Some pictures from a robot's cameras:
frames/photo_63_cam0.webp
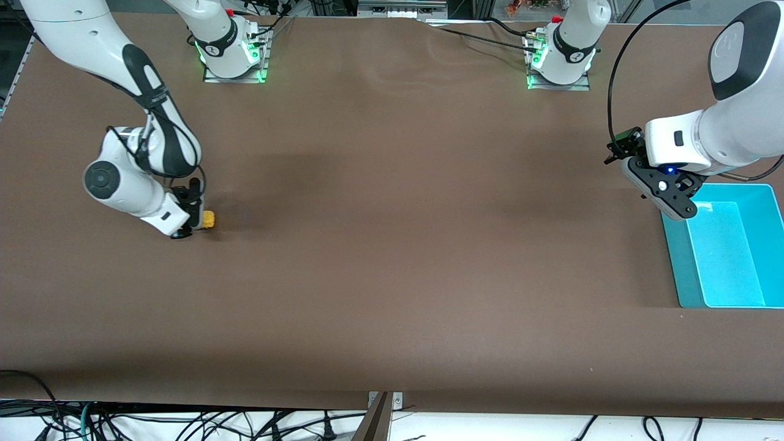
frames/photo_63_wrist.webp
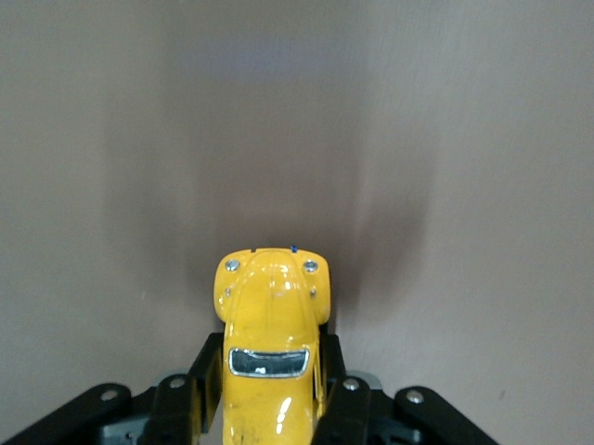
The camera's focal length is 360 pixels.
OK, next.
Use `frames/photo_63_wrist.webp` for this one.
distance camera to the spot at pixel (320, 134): 0.145 metres
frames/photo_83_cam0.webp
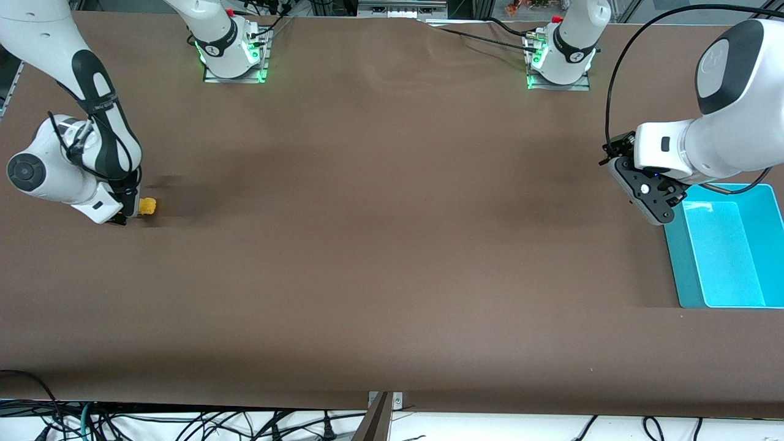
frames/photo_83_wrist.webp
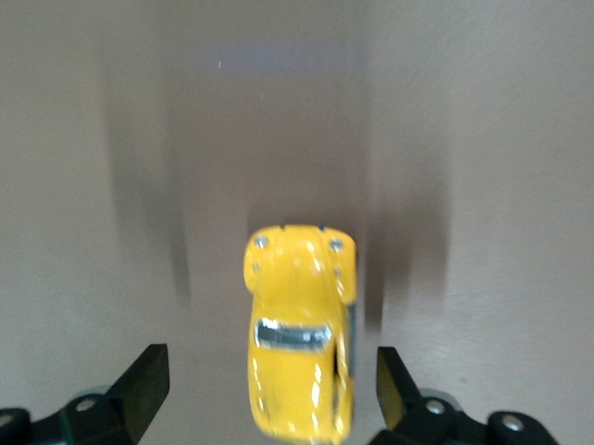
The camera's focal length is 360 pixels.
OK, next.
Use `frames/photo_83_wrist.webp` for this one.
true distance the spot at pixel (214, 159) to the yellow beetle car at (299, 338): 0.084 metres
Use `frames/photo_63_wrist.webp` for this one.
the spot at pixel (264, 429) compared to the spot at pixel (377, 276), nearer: the spot at pixel (264, 429)
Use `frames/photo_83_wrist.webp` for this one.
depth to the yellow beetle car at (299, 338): 0.132 metres
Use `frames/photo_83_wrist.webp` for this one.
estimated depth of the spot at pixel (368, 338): 0.162 metres
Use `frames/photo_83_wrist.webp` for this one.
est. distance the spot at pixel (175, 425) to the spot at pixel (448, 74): 0.220 metres
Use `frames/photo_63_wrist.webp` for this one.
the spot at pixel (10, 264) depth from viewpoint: 0.172 metres
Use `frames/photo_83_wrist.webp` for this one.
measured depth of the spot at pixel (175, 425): 0.199 metres
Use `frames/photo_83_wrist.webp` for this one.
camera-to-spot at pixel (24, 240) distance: 0.193 metres
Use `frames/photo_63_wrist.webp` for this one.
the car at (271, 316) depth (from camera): 0.133 metres
